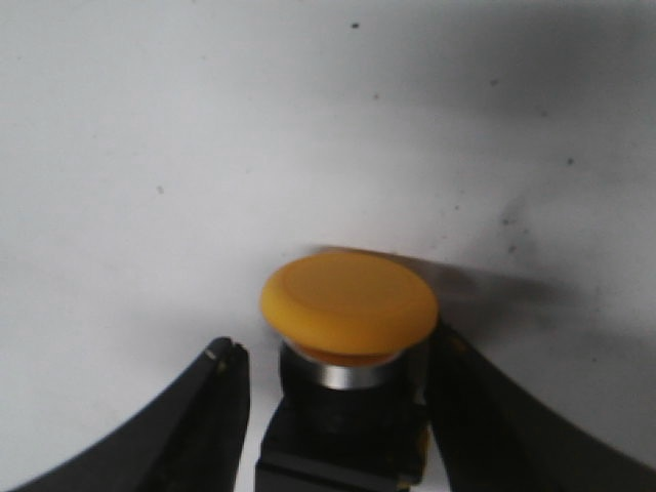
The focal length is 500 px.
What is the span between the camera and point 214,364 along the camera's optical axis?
0.097 meters

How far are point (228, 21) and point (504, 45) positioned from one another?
0.209 feet

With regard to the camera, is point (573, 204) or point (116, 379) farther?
point (116, 379)

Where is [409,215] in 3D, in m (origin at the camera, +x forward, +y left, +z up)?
(0.122, -0.020, 0.004)

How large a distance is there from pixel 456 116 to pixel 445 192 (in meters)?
0.017

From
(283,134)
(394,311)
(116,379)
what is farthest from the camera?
(116,379)

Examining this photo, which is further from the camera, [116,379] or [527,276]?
[116,379]

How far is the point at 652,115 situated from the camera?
0.104 m

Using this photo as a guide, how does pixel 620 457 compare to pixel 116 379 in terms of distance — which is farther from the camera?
pixel 116 379

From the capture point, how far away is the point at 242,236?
13.5 centimetres

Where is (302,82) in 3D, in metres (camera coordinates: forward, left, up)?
(0.120, 0.005, 0.036)

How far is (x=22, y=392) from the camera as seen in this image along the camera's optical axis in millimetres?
170

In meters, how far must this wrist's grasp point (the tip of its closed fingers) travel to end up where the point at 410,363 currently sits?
0.023

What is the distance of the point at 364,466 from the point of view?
11.0 cm

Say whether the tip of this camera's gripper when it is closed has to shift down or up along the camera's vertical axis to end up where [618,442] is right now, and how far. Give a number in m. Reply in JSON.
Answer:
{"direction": "down", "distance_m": 0.019}

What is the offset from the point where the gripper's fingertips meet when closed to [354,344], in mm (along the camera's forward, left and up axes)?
(-19, -3, 11)

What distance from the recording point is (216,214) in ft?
0.443

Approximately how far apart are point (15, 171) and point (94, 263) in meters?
0.035

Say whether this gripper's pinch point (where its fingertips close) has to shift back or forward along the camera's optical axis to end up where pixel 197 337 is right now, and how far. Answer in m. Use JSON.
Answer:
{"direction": "forward", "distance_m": 0.030}

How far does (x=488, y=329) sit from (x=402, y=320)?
3.5cm

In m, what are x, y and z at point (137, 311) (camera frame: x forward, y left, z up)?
(0.149, 0.055, -0.023)

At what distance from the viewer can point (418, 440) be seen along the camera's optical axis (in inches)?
4.43

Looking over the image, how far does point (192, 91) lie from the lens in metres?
0.128

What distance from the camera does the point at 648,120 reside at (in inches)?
4.10

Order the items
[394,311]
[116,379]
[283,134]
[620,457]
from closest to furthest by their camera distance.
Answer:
[620,457]
[394,311]
[283,134]
[116,379]

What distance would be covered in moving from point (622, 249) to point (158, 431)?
10.1 cm
